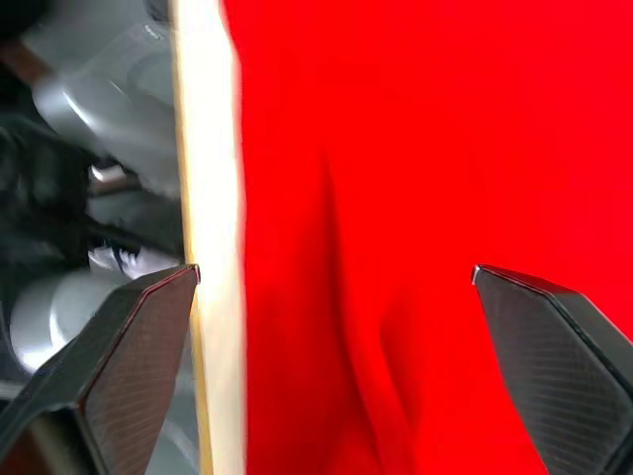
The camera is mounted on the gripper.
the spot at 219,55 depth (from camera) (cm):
23.5
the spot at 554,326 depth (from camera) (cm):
6.9
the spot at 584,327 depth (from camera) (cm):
6.4
